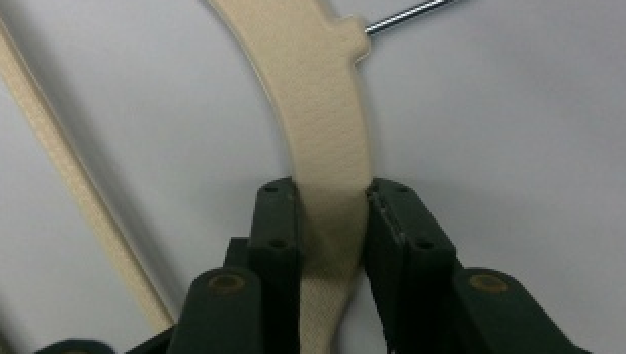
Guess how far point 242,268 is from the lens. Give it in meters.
0.069
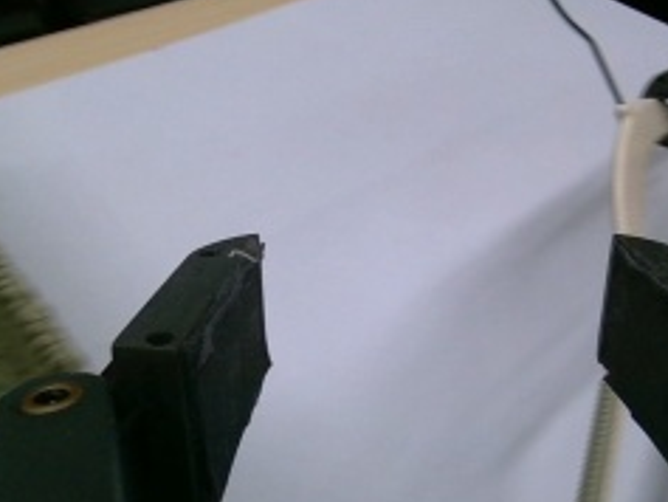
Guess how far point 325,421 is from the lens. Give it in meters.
0.261
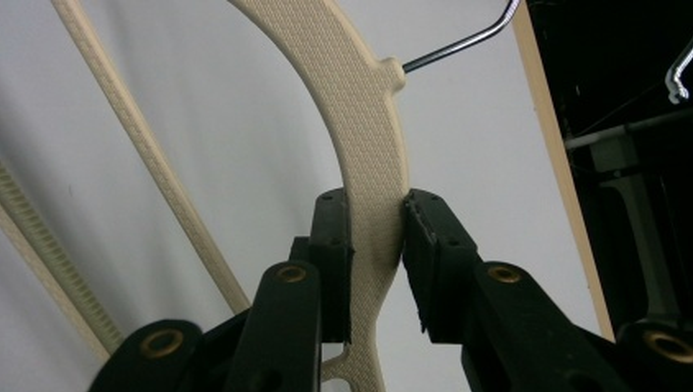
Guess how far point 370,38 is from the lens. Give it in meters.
0.263
